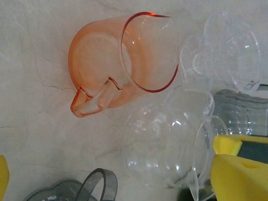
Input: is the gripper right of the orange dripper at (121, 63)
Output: no
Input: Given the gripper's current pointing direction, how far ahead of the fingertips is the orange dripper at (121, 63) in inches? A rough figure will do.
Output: 4
